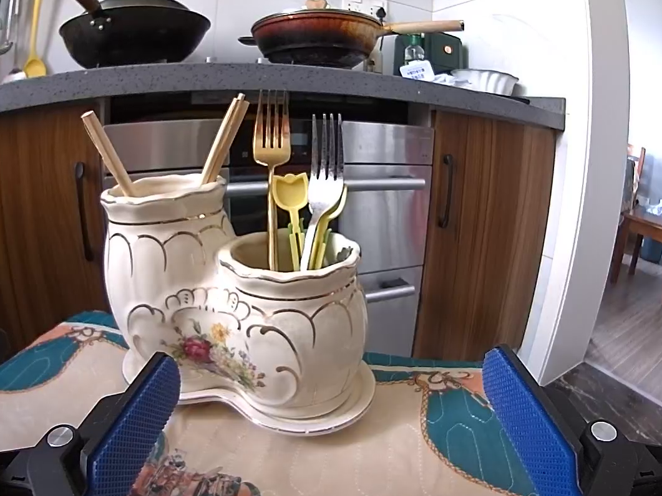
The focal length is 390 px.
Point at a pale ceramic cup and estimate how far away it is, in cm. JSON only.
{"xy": [275, 337], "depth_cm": 19.0}
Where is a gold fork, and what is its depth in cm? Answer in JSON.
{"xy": [271, 132], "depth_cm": 27.9}
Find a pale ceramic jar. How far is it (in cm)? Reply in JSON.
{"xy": [168, 233], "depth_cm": 19.9}
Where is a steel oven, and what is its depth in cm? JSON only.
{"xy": [389, 160], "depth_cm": 69.6}
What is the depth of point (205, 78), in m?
0.50
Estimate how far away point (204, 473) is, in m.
0.19
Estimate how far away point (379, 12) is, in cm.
115.0
